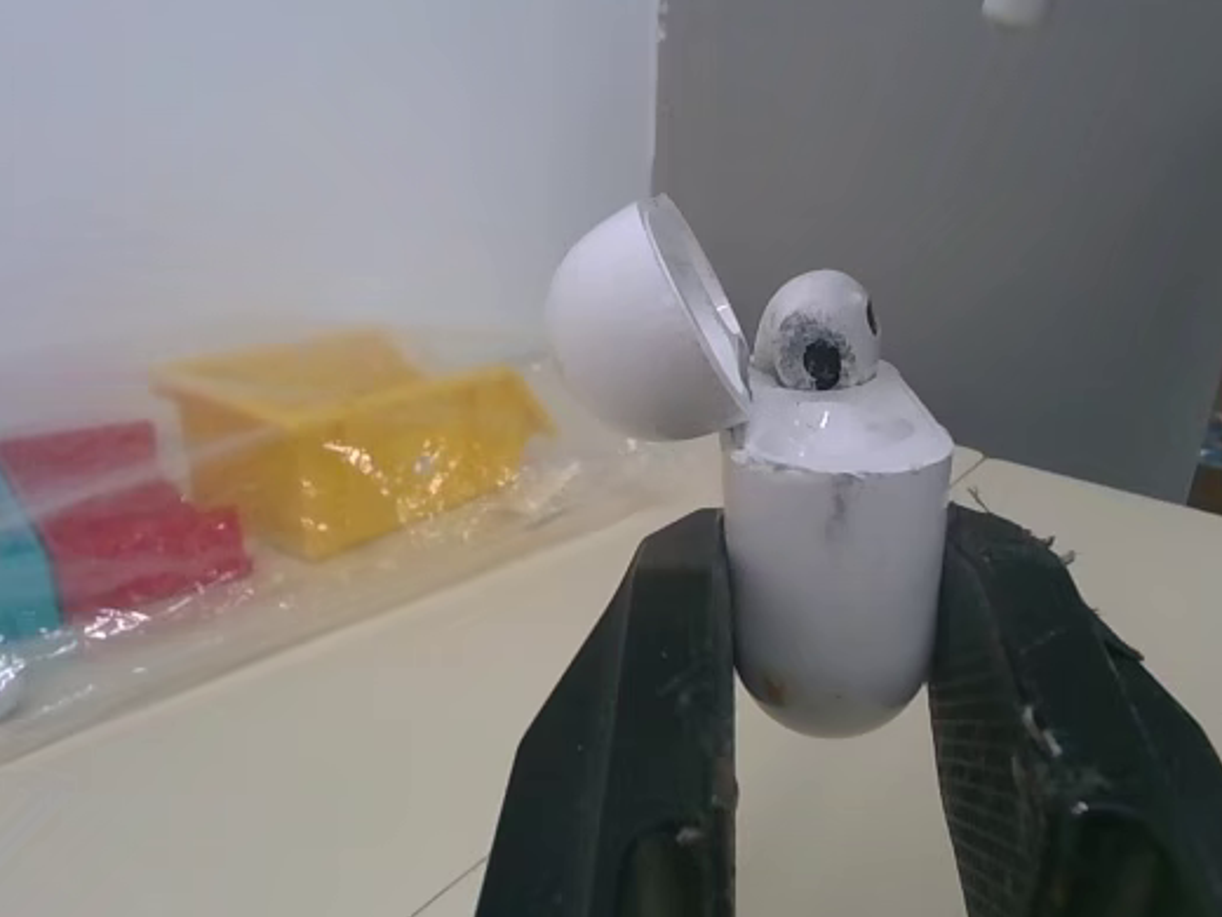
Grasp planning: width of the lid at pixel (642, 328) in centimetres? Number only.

1.5

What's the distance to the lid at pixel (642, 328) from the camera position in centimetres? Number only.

7.3

